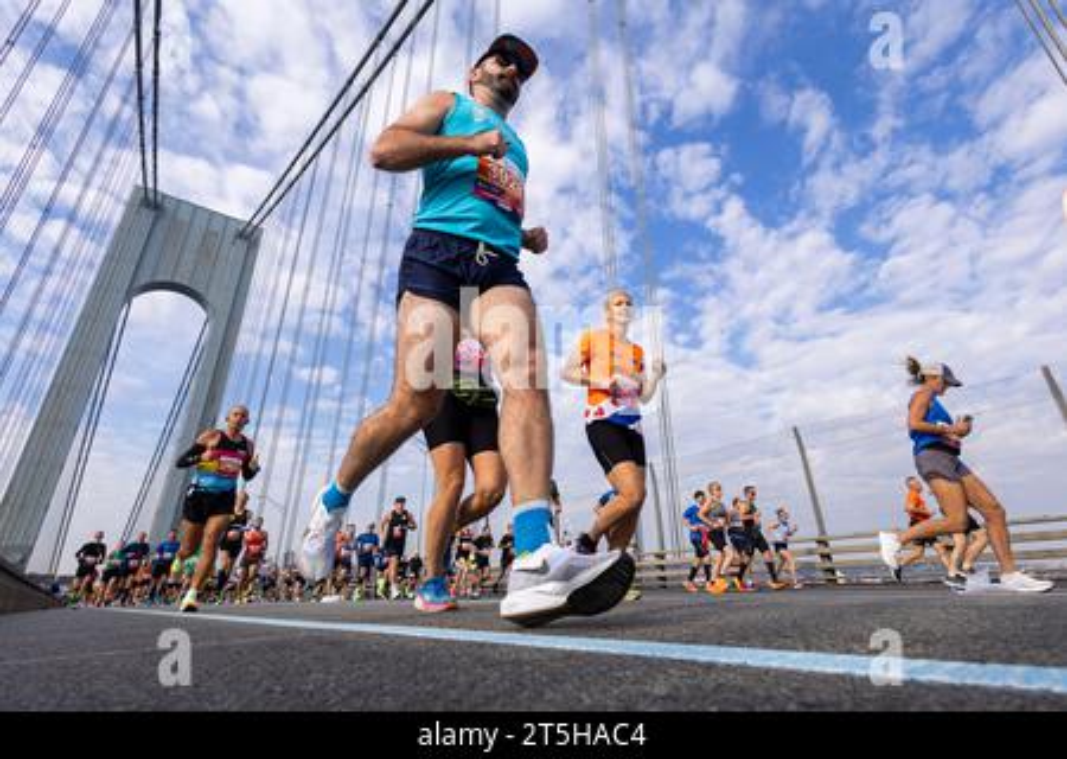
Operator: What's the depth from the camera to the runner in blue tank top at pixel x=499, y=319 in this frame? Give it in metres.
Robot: 2.20 m
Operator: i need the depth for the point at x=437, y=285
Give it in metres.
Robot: 2.27 m
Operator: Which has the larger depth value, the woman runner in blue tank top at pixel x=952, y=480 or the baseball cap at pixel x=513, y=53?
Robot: the woman runner in blue tank top
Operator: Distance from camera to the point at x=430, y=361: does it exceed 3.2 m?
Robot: no
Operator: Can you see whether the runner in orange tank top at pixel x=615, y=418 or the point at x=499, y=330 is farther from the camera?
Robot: the runner in orange tank top at pixel x=615, y=418
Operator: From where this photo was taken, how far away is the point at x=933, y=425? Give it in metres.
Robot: 4.08 m
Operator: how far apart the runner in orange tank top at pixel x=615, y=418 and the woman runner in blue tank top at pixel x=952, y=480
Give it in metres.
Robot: 1.95 m
